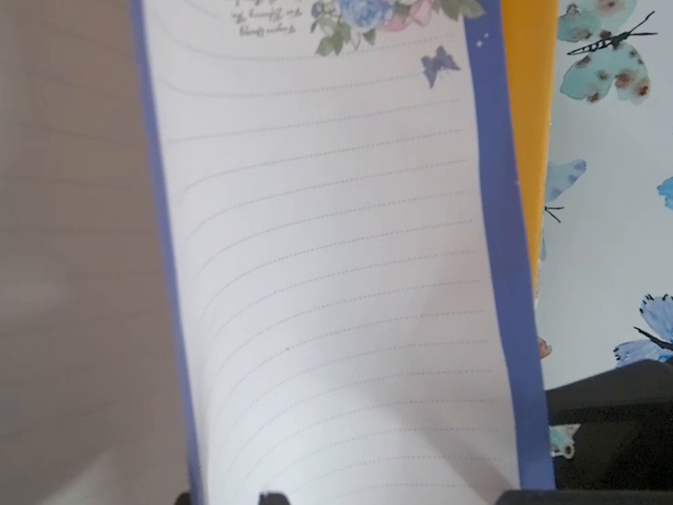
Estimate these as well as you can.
Question: Find the distance between the surface at (x=534, y=416) and the camera. No need to be exact.
Answer: approximately 16cm

Question: Check which of the surface at (x=487, y=114) and the surface at (x=580, y=254) is farther from the camera.
Answer: the surface at (x=580, y=254)

Question: Camera-wise, the surface at (x=512, y=23) or the surface at (x=665, y=236), which is closer?
Answer: the surface at (x=512, y=23)

Question: Out of the surface at (x=58, y=253) and the surface at (x=254, y=501), which one is the farther away?
Answer: the surface at (x=254, y=501)

